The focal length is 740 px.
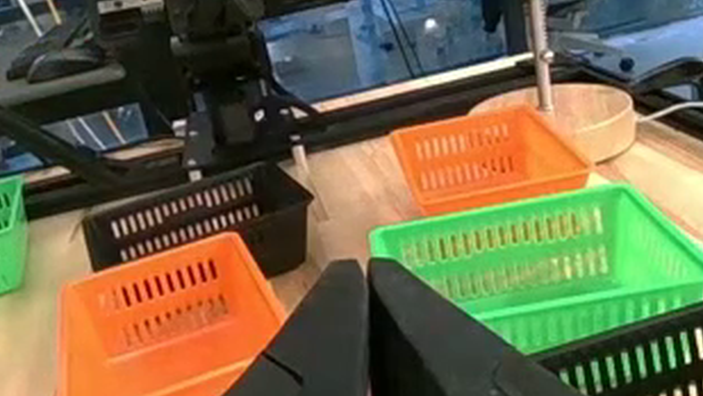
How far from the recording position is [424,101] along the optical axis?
795mm

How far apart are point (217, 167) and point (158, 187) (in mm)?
66

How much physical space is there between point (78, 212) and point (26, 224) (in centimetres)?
6.1

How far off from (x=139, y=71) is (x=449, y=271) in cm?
75.6

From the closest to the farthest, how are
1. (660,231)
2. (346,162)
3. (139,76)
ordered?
(660,231), (346,162), (139,76)

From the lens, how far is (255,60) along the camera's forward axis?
28.10 inches

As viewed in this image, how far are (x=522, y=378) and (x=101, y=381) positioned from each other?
0.39 metres

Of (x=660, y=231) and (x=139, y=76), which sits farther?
(x=139, y=76)

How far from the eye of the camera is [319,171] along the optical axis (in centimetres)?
69.1

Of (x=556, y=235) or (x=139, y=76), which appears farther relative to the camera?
(x=139, y=76)

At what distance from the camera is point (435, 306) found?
8.8 centimetres

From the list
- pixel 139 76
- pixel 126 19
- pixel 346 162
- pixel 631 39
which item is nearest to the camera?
pixel 126 19

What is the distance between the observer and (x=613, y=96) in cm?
63.4

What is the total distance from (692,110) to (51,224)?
1.902 feet

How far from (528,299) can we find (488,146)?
184 mm

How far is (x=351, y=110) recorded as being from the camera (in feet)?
2.63

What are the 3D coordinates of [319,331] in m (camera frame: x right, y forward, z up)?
(-0.004, 0.079, -0.014)

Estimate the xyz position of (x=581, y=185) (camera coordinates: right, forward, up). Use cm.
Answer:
(14.5, 48.0, 0.9)

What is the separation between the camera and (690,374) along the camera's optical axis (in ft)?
1.08

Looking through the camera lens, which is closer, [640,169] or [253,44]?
[640,169]

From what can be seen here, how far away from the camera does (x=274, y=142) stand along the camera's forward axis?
0.73m

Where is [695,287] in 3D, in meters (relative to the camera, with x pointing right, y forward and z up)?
(0.155, 0.347, -0.040)

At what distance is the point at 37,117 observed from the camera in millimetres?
1039
